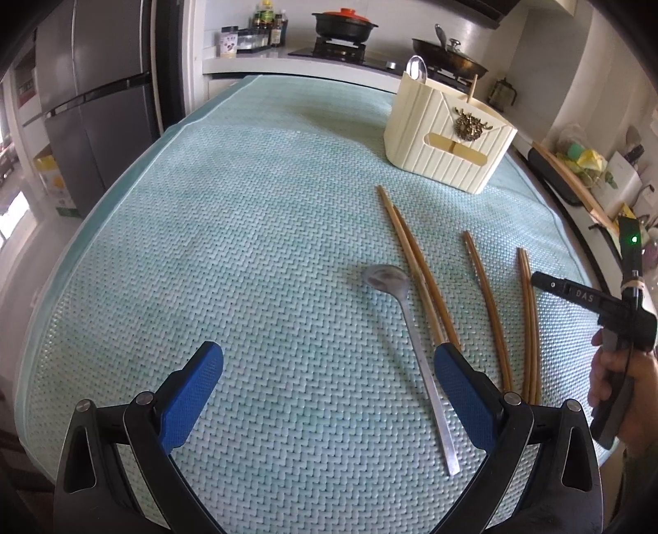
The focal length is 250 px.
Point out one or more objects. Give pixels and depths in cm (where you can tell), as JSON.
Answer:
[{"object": "metal spoon", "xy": [411, 328], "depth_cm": 17.8}, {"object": "black pot", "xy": [343, 24]}, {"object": "pan", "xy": [448, 53]}, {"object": "green woven mat", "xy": [246, 230], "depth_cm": 21.0}, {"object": "cream ribbed utensil holder", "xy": [448, 136], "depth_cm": 25.8}, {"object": "fridge", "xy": [94, 102]}]

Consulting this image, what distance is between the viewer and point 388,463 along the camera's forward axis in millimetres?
120

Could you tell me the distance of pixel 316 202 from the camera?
24.4 cm

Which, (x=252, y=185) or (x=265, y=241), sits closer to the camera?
(x=265, y=241)

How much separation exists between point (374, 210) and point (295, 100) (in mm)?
354

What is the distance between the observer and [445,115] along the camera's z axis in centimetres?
23.6

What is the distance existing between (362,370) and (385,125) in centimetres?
43.2

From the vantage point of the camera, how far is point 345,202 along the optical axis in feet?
0.826

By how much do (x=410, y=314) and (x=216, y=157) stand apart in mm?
280

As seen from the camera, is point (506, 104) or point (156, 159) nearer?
point (156, 159)

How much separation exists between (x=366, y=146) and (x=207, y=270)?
281 millimetres

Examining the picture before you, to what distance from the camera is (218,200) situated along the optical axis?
0.225 meters

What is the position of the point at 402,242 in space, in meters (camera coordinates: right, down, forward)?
(0.069, -0.027, 0.226)

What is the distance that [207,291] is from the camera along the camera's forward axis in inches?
6.71

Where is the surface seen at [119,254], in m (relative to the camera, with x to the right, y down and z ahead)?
(-0.186, -0.015, 0.171)

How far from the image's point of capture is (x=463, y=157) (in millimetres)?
276

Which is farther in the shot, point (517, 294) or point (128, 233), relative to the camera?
point (517, 294)

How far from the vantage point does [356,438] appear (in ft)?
0.419
